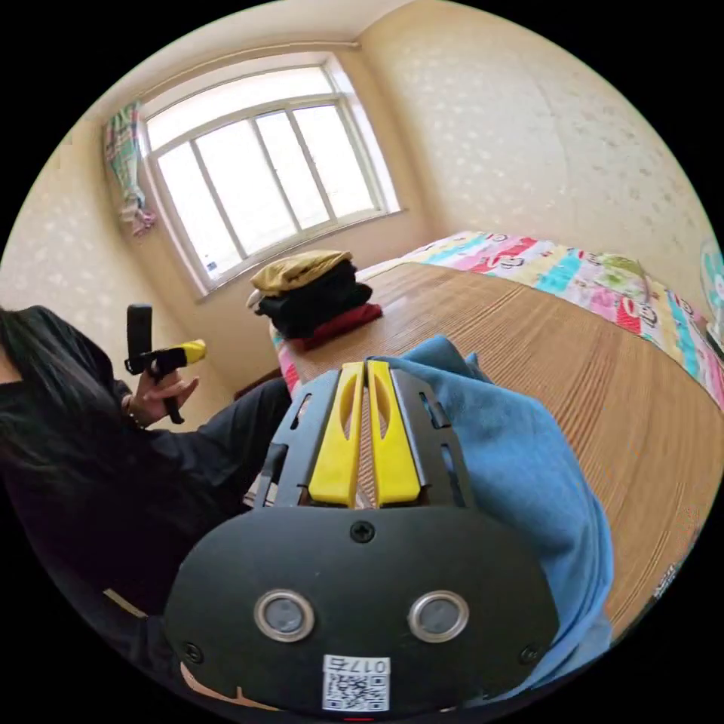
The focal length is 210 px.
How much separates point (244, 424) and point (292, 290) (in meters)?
0.434

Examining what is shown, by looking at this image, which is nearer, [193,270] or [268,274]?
[268,274]

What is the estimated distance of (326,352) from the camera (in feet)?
2.170

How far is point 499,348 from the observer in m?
0.447

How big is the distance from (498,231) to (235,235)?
1.886 meters

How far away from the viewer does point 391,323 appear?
26.46 inches

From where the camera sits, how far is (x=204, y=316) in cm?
129.3

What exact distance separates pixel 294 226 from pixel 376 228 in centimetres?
65.0

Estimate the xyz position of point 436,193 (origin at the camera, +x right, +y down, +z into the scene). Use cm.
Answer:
(61.1, -144.4, 132.4)

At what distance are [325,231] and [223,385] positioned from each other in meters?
1.515

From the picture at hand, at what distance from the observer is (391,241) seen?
1577 mm

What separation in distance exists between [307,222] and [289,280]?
1190mm

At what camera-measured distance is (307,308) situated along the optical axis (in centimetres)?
64.9

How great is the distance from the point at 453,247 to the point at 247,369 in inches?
70.85

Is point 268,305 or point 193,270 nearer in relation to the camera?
point 268,305

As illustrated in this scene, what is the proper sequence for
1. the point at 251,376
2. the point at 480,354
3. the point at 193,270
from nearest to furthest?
1. the point at 480,354
2. the point at 193,270
3. the point at 251,376

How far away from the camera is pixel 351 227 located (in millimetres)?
1417

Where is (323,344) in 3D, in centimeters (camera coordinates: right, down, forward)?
(-12.9, -8.4, 70.6)

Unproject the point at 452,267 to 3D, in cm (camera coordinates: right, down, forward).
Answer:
(42.9, -48.0, 88.0)

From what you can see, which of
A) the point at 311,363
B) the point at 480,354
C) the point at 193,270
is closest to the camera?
the point at 480,354

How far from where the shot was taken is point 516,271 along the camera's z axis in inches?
27.20

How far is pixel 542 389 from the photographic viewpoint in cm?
33.2

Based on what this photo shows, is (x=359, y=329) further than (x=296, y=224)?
No
